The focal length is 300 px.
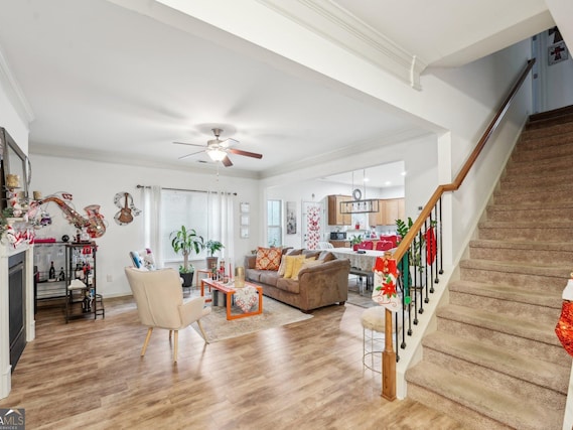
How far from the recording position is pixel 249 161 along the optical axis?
251 inches

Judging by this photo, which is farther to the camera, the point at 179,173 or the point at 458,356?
the point at 179,173

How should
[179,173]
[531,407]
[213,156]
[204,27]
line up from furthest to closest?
1. [179,173]
2. [213,156]
3. [531,407]
4. [204,27]

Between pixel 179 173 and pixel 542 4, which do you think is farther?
pixel 179 173

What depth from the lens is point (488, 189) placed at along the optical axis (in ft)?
11.9

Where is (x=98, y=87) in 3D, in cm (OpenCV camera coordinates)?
(-188, -128, 297)

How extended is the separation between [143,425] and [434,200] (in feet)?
9.61

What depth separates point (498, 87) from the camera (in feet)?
12.5

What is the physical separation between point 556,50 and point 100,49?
6.63 m

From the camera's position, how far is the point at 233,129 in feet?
14.0

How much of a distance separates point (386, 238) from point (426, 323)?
4797mm

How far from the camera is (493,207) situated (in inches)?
138

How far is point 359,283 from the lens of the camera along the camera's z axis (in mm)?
6485

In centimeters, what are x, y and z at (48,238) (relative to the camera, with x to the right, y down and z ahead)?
(-395, 38, 493)

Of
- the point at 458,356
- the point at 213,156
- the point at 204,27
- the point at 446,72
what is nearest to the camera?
the point at 204,27

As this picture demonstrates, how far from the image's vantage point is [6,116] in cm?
273

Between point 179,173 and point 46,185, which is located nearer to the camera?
point 46,185

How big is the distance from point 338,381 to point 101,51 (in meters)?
3.38

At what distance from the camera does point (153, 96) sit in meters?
3.18

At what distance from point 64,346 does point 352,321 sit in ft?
11.5

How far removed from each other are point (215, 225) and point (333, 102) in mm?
4318

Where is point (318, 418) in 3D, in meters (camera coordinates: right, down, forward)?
(0.23, 1.44, 2.13)

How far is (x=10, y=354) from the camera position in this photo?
2705mm
